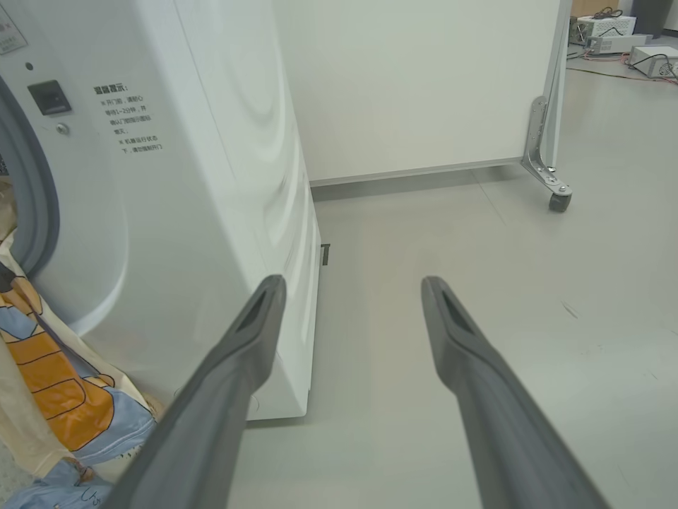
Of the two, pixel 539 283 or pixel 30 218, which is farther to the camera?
pixel 539 283

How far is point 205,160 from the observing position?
241 mm

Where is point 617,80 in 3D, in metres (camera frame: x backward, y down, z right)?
(-1.466, -0.768, 1.232)

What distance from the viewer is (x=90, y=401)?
1.109 ft

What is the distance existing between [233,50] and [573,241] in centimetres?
70.2

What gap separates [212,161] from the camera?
0.252m

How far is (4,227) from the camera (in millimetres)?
317

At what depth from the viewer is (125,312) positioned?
1.042 feet

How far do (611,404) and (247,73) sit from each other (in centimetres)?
59.3

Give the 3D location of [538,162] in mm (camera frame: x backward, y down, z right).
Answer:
(-844, -229, 494)

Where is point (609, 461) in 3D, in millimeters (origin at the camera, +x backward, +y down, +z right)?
(-385, 239, 312)

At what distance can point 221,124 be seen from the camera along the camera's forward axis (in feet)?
0.898

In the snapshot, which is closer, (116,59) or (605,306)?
(116,59)

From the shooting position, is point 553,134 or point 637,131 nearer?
point 553,134

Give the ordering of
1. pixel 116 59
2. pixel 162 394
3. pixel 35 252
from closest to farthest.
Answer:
pixel 116 59 < pixel 35 252 < pixel 162 394

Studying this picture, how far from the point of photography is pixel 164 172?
236 mm

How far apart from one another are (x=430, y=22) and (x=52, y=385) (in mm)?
823

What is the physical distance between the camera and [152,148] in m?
0.226

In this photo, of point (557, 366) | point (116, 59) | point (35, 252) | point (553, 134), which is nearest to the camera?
point (116, 59)

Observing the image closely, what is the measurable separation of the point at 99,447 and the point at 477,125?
34.92 inches

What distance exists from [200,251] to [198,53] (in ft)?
0.480

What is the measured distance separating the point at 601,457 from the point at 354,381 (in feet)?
1.025

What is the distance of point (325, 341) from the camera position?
1.888 feet
